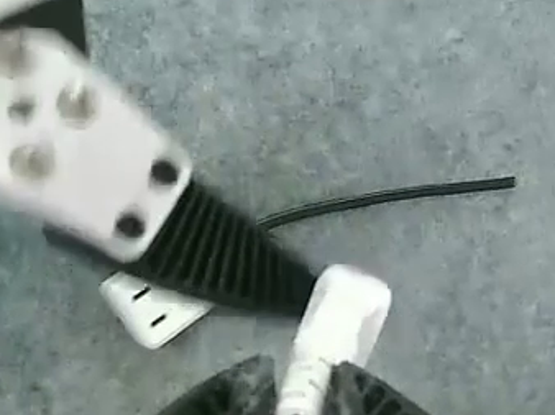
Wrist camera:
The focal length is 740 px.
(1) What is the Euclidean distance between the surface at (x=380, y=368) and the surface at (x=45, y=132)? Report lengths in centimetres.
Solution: 22.8 cm
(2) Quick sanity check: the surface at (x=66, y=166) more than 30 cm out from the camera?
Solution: no
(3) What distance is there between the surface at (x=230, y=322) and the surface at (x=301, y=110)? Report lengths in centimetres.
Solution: 9.4 cm
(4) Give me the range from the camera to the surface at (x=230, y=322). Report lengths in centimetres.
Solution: 30.5 cm
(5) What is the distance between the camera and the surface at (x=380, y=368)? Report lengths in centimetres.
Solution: 31.8 cm
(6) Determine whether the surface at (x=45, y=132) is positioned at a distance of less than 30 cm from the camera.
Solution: yes
